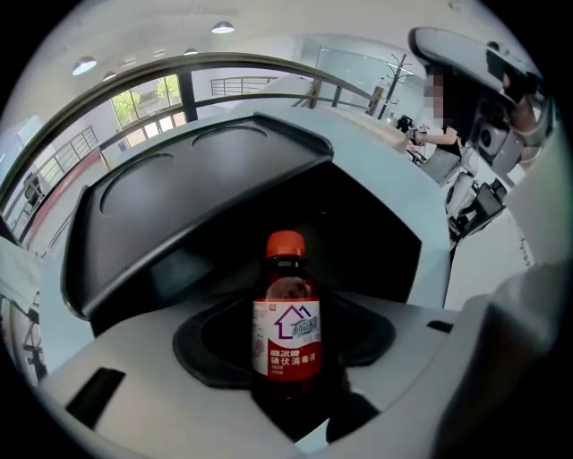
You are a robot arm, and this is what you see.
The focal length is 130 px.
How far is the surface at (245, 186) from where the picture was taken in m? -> Approximately 0.089 m.
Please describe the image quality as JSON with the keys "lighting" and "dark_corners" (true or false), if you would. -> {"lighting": "bright", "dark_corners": true}
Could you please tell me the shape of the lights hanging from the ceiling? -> Round, like shallow domes
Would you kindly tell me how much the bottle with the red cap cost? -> Can't tell from the photo
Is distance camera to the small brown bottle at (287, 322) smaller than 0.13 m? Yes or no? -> yes
